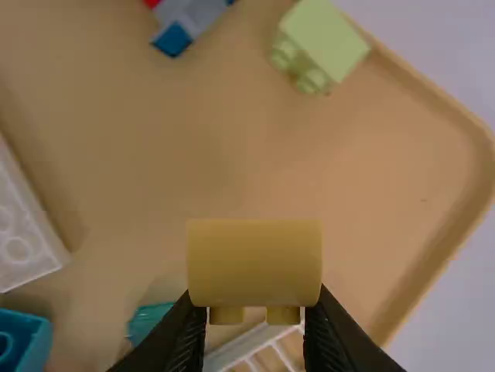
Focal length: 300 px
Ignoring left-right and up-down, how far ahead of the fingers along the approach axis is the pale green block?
2.3 inches from the fingertips.
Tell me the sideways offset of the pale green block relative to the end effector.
It comes to 1.0 inches right.
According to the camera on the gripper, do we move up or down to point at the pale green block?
Shift up, then it points at the pale green block.
